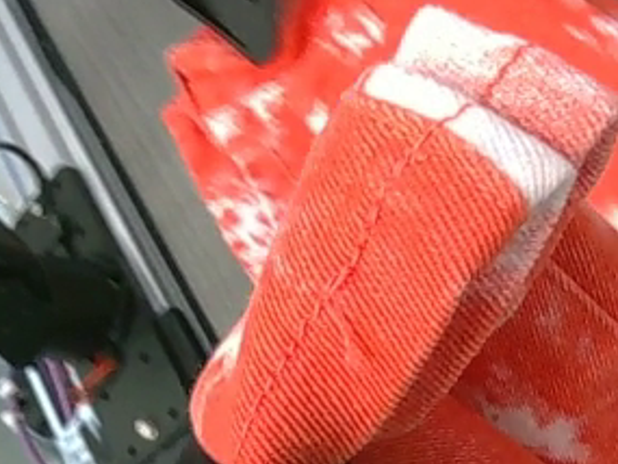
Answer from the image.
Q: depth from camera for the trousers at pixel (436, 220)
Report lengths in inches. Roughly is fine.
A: Depth: 4 inches.
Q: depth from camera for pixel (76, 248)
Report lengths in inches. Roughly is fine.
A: Depth: 21 inches.
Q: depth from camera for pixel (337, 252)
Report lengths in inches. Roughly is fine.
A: Depth: 4 inches.
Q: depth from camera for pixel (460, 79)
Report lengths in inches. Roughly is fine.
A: Depth: 4 inches.
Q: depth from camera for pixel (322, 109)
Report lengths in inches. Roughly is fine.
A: Depth: 17 inches.
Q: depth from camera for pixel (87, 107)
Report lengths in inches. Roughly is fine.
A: Depth: 22 inches.
